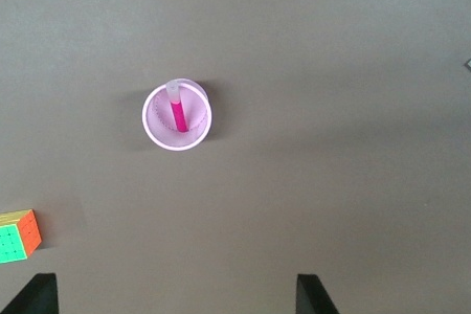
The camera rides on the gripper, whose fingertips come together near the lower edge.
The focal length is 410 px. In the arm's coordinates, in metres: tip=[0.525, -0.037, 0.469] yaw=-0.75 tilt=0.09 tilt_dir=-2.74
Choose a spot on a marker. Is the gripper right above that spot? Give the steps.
Marker: pixel (178, 114)
Where the gripper would land: (207, 133)
Offset right in the image ≈ -0.039 m
Offset up in the image ≈ 0.036 m
Image right, in the arm's axes = (cos(yaw), sin(yaw)) = (cos(-0.75), sin(-0.75)) = (0.732, -0.682)
Image up, in the arm's axes = (-sin(yaw), cos(yaw)) = (0.682, 0.732)
Move = offset right × image right + offset up × image up = -0.039 × (0.732, -0.682) + 0.036 × (0.682, 0.732) = (-0.004, 0.053) m
Target = tip + move = (0.525, -0.037) + (-0.004, 0.053) = (0.521, 0.016) m
Length of the move = √((-0.004)² + 0.053²) = 0.053 m
Lined up (within 0.02 m)? 0.053 ≥ 0.02, so no
